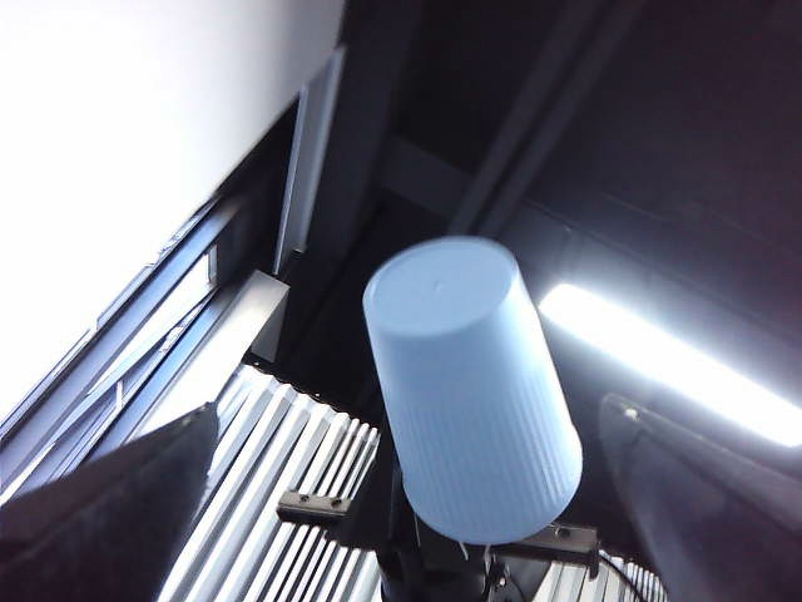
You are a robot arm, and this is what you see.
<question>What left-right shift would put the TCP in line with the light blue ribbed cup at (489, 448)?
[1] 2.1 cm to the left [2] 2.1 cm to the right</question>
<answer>2</answer>
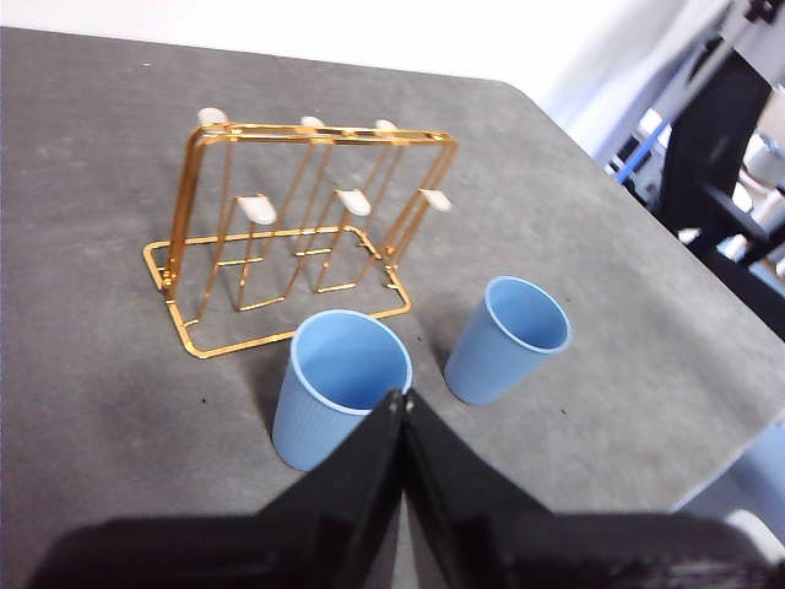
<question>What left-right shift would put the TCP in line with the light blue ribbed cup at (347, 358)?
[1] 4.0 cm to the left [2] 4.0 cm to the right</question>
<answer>1</answer>
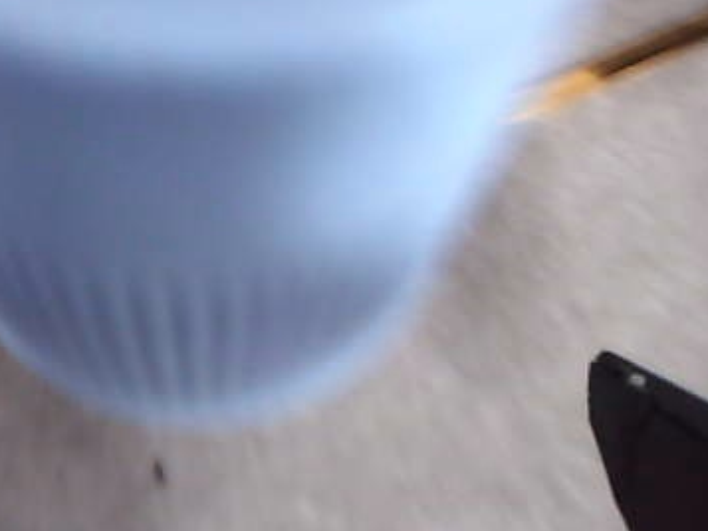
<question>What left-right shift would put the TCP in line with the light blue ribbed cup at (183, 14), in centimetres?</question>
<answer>1.5 cm to the left</answer>
